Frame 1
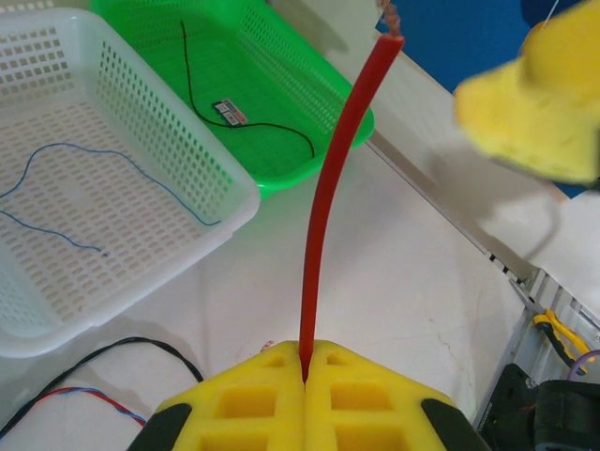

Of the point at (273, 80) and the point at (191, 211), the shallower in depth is the point at (191, 211).
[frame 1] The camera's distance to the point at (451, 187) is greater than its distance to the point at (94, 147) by 22 centimetres.
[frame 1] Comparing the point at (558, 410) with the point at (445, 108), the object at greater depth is the point at (445, 108).
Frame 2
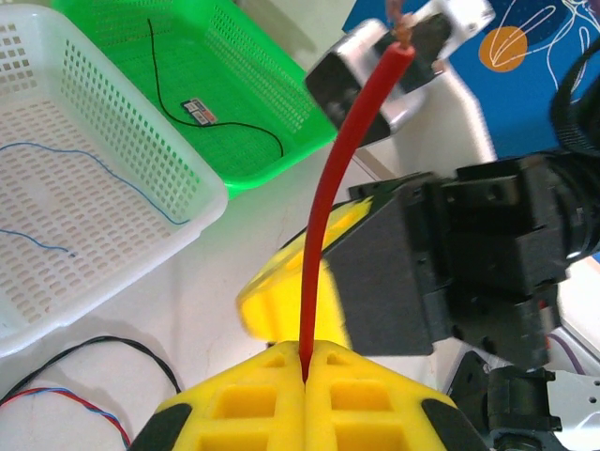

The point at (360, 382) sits 7 centimetres from the camera.
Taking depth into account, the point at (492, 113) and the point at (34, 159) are 64 centimetres apart.
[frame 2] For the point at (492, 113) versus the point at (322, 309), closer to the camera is the point at (322, 309).
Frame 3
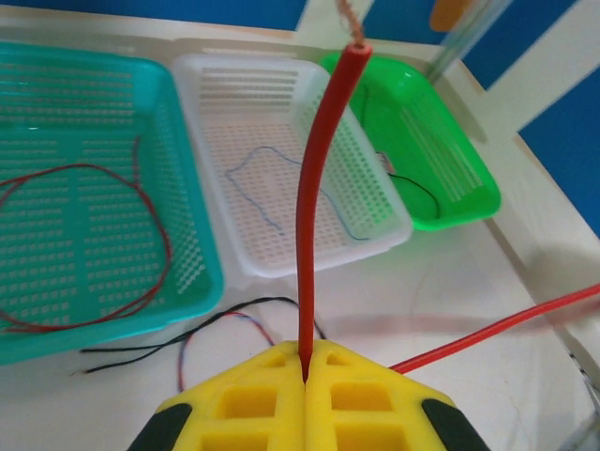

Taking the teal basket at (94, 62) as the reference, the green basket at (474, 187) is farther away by 24 centimetres.
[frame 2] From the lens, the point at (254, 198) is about 55 centimetres away.
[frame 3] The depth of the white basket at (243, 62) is 56 centimetres.
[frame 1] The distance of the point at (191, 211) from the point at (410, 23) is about 45 centimetres.
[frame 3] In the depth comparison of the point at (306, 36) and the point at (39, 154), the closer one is the point at (39, 154).
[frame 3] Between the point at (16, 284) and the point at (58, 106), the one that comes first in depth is the point at (16, 284).
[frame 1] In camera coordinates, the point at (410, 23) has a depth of 58 centimetres.
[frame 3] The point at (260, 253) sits 52 centimetres from the camera.
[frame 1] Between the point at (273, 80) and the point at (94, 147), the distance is 31 centimetres.
